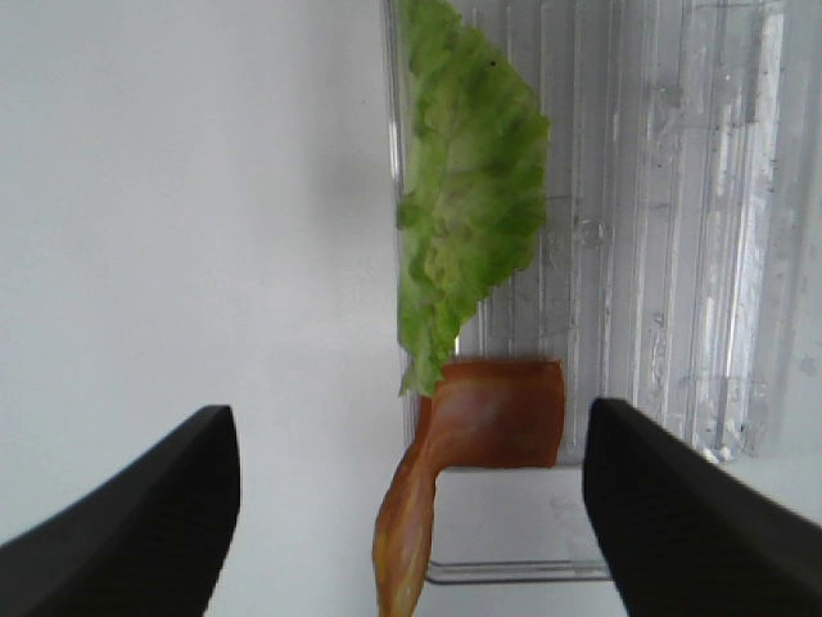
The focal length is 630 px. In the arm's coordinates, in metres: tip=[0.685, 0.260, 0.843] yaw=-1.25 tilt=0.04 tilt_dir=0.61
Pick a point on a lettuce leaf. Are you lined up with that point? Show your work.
Lettuce leaf: at (472, 206)
Where the gripper would land: (407, 355)
Offset right in the picture: about 0.021 m
Offset up in the picture: about 0.025 m
Picture right, in the arm's axes = (cos(yaw), sin(yaw)) = (cos(-1.25), sin(-1.25)) = (0.315, -0.949)
Picture up, in the arm's axes = (-sin(yaw), cos(yaw)) = (0.949, 0.315)
Move = offset right * picture right + offset up * picture up = 0.021 * (0.315, -0.949) + 0.025 * (0.949, 0.315) = (0.030, -0.012) m
Goal = tip + move = (0.685, 0.260) + (0.030, -0.012) = (0.715, 0.248) m
Distance to move = sqrt(0.030^2 + (-0.012)^2) = 0.032 m
Lined up (within 0.02 m)? 0.032 >= 0.02, so no
